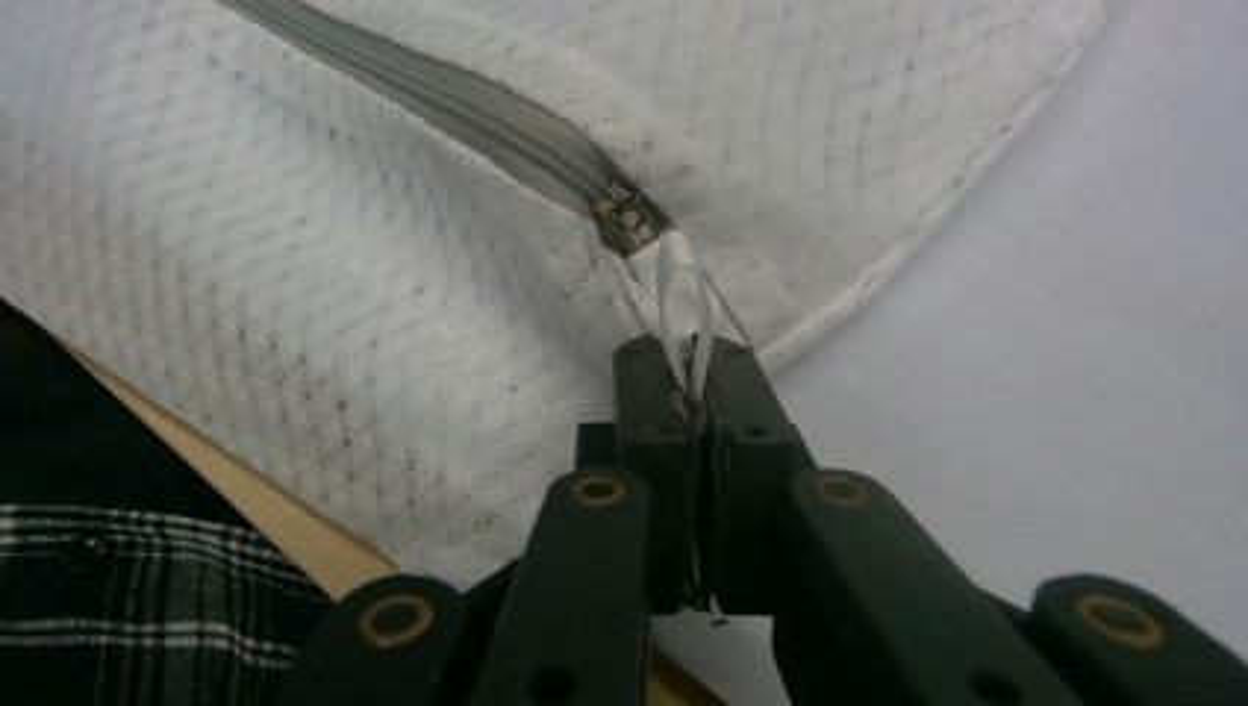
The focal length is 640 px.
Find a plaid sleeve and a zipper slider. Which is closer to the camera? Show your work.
Plaid sleeve: at (163, 610), depth ~ 17.5 cm
Zipper slider: at (622, 213), depth ~ 12.0 cm
Compare the depths: 12.0 < 17.5
Answer: zipper slider
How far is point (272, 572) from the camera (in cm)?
17.7
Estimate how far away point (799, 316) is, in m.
0.132
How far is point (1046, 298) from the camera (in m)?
0.133
